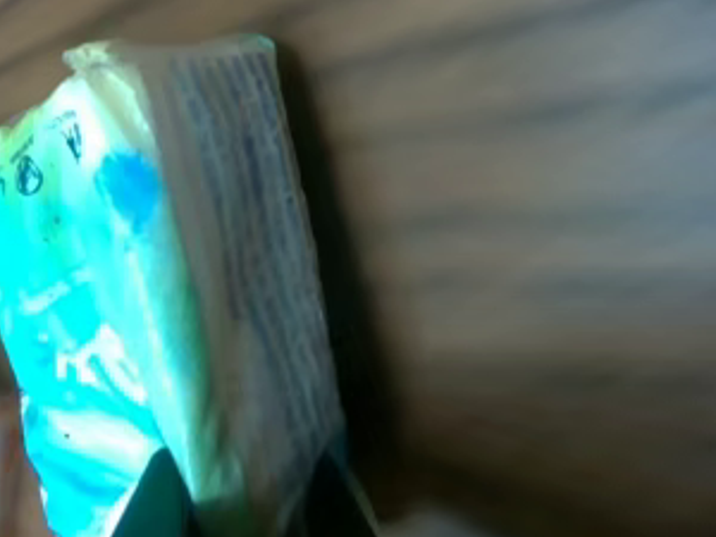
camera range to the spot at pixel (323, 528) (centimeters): 7.5
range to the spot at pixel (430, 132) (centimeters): 8.7
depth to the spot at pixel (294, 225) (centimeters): 9.1
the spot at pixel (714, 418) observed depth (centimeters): 7.7
